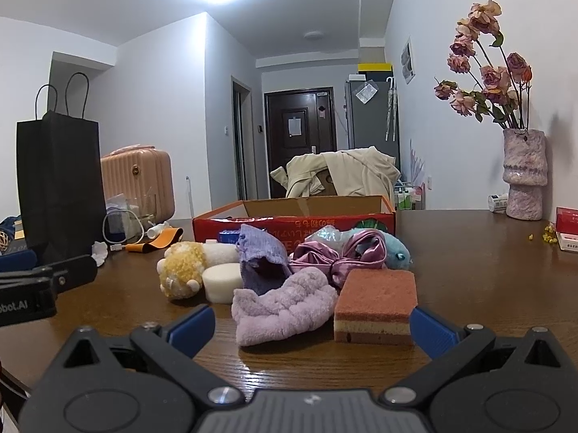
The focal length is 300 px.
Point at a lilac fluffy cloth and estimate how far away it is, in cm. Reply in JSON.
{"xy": [283, 307], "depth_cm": 26.0}
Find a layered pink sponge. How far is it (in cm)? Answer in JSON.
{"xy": [377, 305], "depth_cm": 24.4}
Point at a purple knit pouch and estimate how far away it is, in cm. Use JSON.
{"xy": [258, 254], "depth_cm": 31.0}
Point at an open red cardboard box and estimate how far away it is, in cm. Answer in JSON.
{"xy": [297, 220], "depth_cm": 44.6}
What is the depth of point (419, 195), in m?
2.162
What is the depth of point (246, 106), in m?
4.139
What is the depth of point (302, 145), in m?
4.885
